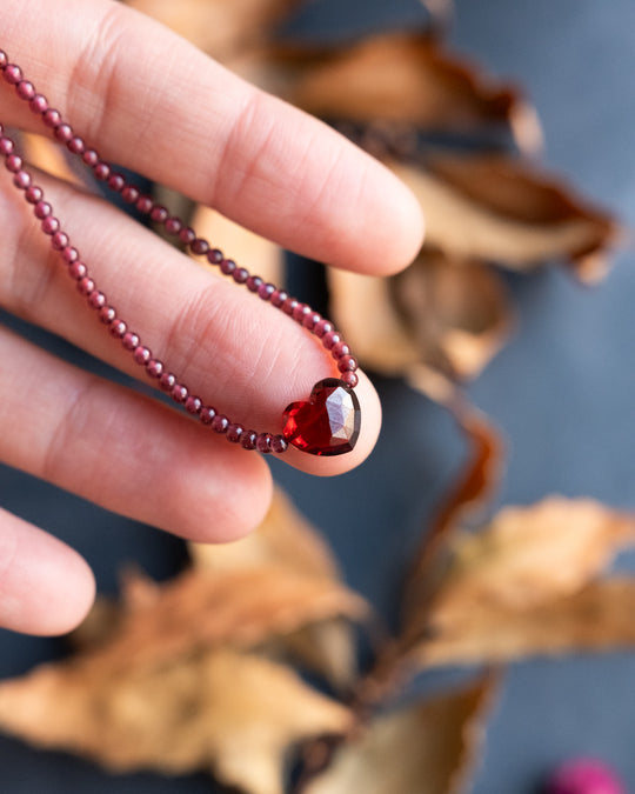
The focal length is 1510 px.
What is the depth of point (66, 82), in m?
0.219
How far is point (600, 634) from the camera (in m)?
0.250
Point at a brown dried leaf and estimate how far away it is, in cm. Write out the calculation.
Location: (226, 613)
Endpoints: (101, 651), (360, 596)
Apparent size = sqrt((360 - 101)^2 + (651 - 596)^2) = 265 px
True size: about 4.3 cm
Distance = focal length * true size / apparent size = 1510 * 4.3 / 265 = 24.5 cm
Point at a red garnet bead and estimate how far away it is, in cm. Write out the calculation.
Location: (323, 420)
Endpoints: (293, 445), (355, 394)
Apparent size = sqrt((355 - 293)^2 + (445 - 394)^2) = 80 px
True size: about 1.1 cm
Distance = focal length * true size / apparent size = 1510 * 1.1 / 80 = 20.8 cm
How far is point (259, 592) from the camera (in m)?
0.245
